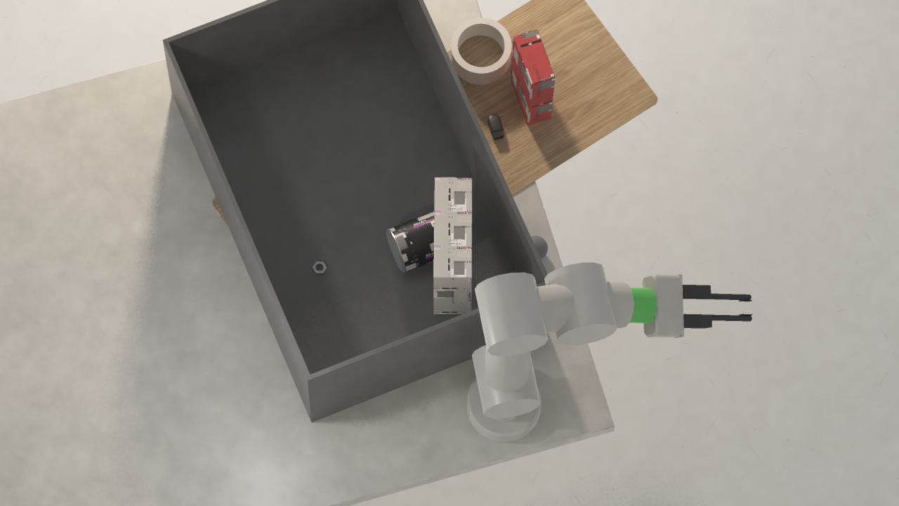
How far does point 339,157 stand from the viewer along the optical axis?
5.51 meters

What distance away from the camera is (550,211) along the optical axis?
6.18 metres

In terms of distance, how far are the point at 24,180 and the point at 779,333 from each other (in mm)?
1428

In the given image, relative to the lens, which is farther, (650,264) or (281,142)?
(650,264)

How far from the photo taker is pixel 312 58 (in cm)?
556.4

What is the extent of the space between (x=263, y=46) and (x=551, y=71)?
0.48 metres

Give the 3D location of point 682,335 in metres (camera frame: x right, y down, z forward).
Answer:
(0.343, 0.121, 5.060)

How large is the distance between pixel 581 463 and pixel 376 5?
0.97 metres

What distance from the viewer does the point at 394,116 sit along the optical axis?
5532 mm

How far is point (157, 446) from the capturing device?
5.35 m

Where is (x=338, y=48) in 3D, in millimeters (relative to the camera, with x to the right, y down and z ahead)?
(-179, -331, 5571)

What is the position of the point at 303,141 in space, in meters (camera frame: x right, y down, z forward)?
(-0.235, -0.179, 5.516)

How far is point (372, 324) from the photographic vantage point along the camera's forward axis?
5415 millimetres

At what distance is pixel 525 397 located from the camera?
5.19 meters

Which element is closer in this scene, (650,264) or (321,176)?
(321,176)

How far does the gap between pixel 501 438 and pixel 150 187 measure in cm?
70.0

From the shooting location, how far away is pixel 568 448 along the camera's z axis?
6030 mm

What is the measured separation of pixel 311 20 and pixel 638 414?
3.373 feet

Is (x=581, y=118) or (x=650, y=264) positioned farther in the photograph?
(x=650, y=264)

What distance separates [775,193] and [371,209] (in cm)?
100.8

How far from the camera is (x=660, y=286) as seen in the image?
504.0cm
